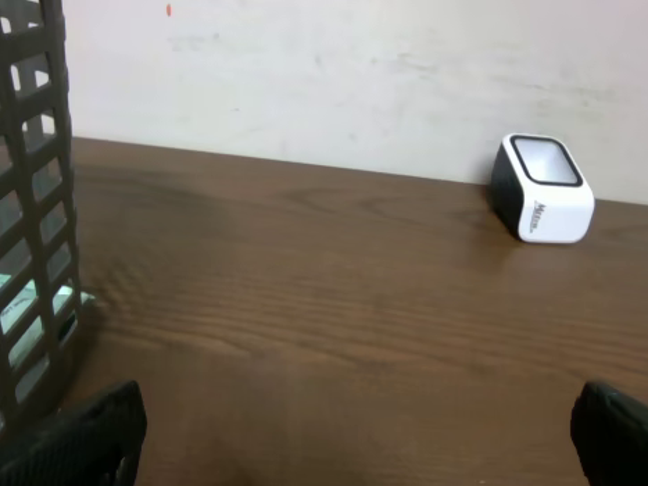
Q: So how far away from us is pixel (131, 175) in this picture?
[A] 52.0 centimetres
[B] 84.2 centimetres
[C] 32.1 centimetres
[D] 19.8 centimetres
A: A
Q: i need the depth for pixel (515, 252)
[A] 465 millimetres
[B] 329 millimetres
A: A
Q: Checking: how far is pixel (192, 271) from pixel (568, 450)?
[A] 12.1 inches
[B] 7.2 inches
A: A
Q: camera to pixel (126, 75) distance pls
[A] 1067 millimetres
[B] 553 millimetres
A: B
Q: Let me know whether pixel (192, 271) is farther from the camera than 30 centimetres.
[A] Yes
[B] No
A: A
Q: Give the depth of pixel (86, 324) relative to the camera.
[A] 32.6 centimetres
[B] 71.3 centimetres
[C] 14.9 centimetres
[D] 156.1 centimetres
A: A
